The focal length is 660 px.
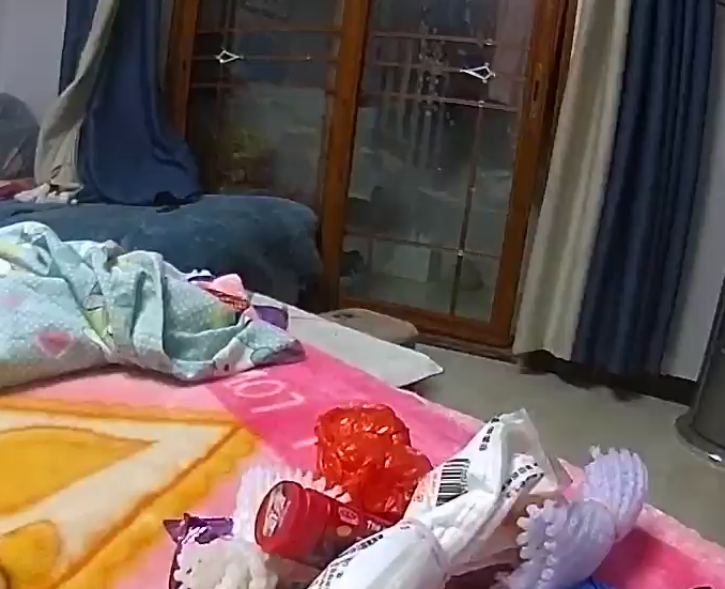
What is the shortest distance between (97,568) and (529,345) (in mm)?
2106

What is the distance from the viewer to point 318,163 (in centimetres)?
273.3

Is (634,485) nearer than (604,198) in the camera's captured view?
Yes

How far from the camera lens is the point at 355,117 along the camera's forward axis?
264.7cm

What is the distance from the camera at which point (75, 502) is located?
1.174ft

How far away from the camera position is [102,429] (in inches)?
17.83

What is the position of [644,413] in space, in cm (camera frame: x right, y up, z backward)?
(96.3, -37.8, -208.0)

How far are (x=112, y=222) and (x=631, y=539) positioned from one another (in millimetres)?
1852

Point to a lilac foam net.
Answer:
(569, 543)

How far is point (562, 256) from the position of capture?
2.166 m

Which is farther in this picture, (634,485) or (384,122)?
(384,122)

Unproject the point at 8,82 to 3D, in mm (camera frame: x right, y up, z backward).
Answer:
(-1824, 1187, -2973)

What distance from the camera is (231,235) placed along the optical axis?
199.1 centimetres

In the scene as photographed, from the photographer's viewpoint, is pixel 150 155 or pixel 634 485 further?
pixel 150 155

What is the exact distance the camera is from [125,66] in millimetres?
2539

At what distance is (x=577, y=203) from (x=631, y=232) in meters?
0.202

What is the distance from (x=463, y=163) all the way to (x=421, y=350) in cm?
77.1

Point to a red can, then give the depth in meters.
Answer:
(307, 522), 0.271 meters

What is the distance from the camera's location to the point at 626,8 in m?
1.903
